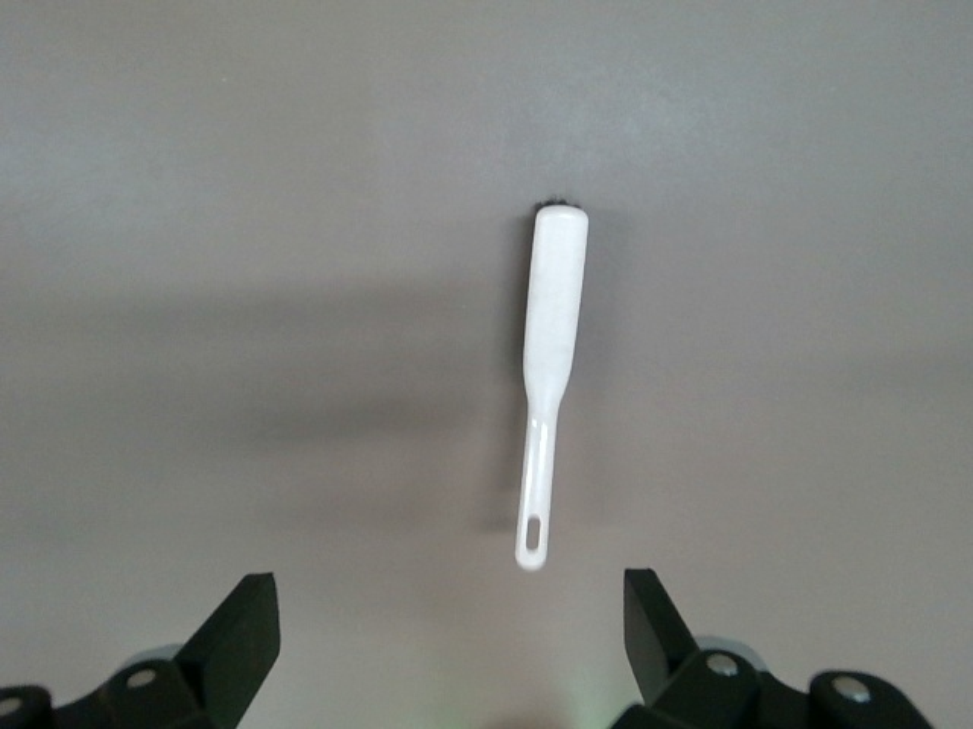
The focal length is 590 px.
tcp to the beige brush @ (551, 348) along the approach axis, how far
294 mm
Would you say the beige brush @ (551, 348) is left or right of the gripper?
right
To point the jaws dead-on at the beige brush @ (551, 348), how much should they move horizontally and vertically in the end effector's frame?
60 mm right and 40 mm up
